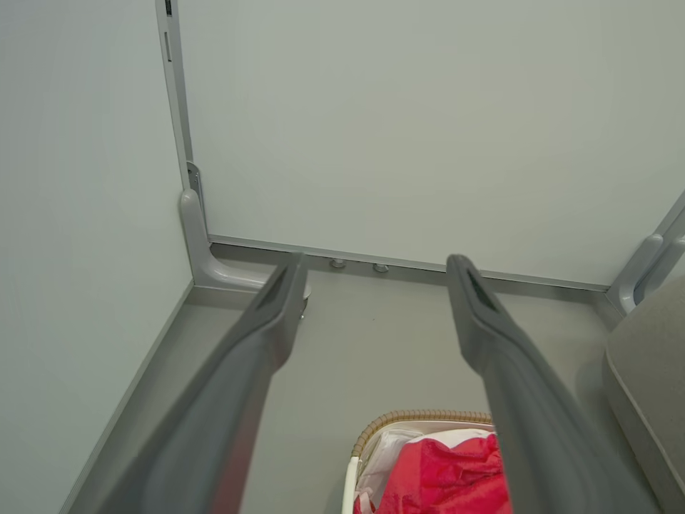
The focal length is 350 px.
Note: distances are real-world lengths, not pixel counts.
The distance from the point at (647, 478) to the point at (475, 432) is 330 millimetres.
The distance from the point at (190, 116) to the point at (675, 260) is 1049 millimetres.
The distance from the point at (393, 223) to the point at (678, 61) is 551 millimetres.
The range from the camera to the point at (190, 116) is 589 millimetres.
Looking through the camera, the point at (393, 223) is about 707 millimetres away.
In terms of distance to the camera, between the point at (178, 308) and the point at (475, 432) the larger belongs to the point at (178, 308).
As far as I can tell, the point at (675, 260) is 712 millimetres from the camera.
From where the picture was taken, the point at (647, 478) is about 476 millimetres away.
